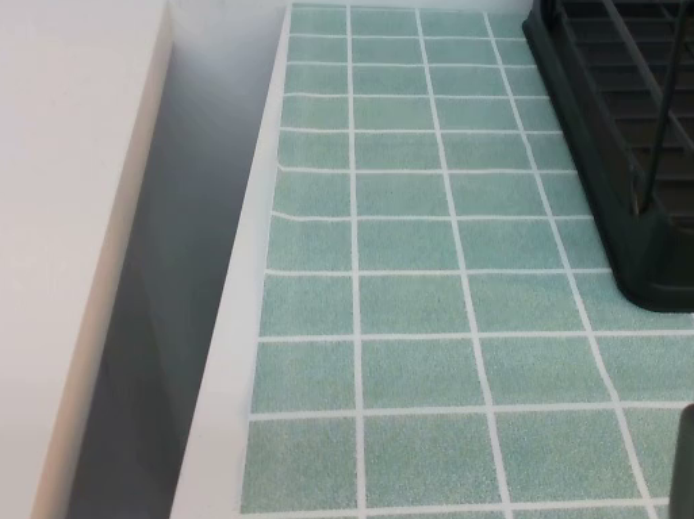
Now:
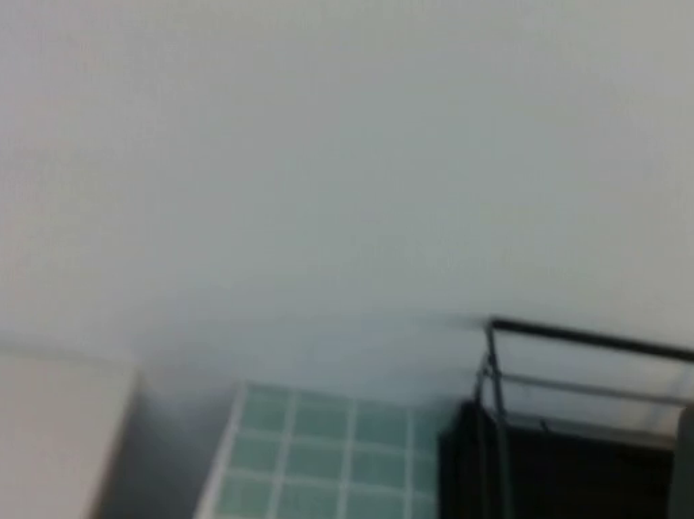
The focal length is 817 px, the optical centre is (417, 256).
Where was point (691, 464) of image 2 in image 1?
on the gripper
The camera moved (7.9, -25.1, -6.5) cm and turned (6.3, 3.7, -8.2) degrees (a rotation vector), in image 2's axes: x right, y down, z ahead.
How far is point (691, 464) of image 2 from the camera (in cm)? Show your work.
Match in image 1: it moves with the camera, so can't triangulate
Depth by eye ≈ 10.7 cm
